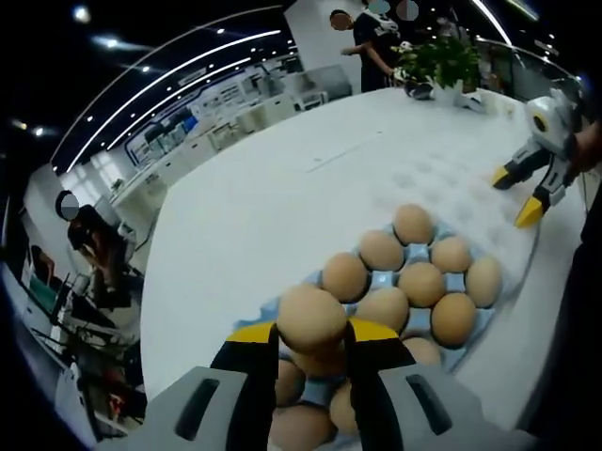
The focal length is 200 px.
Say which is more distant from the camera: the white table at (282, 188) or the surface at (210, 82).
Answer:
The surface at (210, 82)
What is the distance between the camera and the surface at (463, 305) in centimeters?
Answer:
Around 10 centimetres
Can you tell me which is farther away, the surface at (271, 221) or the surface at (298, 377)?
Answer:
The surface at (271, 221)
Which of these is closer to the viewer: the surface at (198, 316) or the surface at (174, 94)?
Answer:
The surface at (198, 316)
